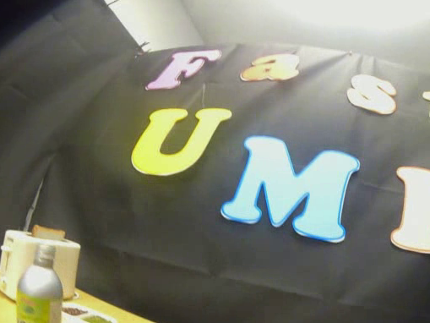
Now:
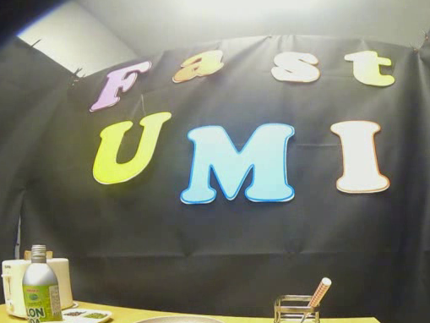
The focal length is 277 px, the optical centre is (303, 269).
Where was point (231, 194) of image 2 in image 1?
[277, 220]
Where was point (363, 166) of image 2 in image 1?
[422, 221]
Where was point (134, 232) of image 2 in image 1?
[160, 236]
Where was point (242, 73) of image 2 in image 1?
[316, 88]
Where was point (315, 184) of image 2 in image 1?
[368, 230]
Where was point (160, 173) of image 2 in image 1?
[205, 176]
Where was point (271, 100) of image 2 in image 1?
[341, 124]
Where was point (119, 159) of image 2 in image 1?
[164, 149]
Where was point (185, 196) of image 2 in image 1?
[226, 209]
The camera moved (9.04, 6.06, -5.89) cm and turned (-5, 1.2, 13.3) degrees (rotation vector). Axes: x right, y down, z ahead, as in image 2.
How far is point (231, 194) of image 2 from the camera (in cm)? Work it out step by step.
Match in image 1: (277, 220)
Lens distortion: too large to triangulate
Depth ≈ 75.9 cm
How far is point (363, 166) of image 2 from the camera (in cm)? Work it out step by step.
Match in image 1: (422, 221)
Lens distortion: too large to triangulate
Depth ≈ 77.7 cm
